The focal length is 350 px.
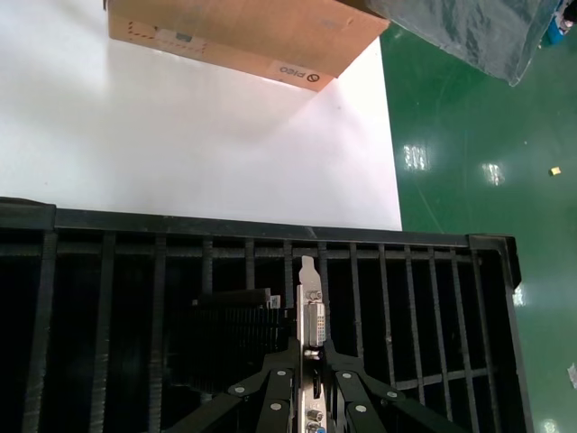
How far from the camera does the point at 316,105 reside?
1.810ft

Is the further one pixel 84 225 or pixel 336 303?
pixel 336 303

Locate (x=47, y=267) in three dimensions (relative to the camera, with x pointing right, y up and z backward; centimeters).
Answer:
(-17.3, -3.5, -24.9)

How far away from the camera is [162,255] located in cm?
28.9

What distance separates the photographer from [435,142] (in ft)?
5.792

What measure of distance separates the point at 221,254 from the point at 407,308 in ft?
0.723

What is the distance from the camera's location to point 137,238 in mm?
281

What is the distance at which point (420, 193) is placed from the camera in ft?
5.402

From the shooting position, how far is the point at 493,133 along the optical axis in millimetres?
2012

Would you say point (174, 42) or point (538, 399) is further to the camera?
point (538, 399)

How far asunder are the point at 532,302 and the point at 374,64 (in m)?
1.844

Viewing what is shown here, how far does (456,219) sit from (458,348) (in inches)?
57.21

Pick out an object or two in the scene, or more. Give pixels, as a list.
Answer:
- card [308, 317]

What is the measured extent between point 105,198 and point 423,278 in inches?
14.95

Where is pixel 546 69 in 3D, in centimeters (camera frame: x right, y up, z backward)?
(178.5, 104.3, -243.1)

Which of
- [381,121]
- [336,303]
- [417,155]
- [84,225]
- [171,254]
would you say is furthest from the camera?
[417,155]

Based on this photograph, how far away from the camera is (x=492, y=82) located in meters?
2.103

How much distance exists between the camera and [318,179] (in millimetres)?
525
